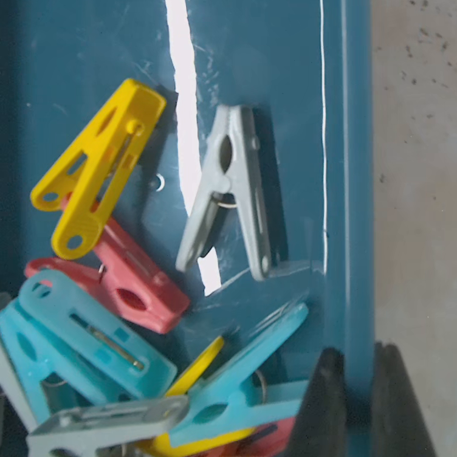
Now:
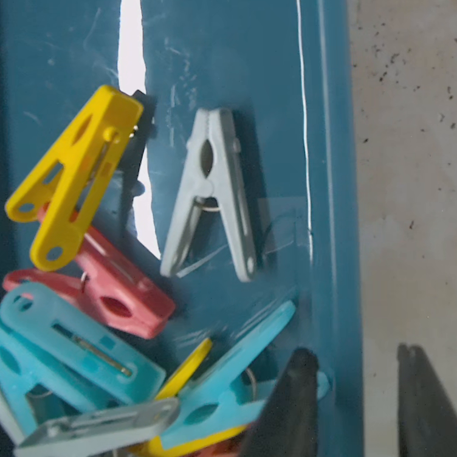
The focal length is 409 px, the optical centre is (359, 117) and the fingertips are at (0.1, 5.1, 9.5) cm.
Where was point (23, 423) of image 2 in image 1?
[37, 410]
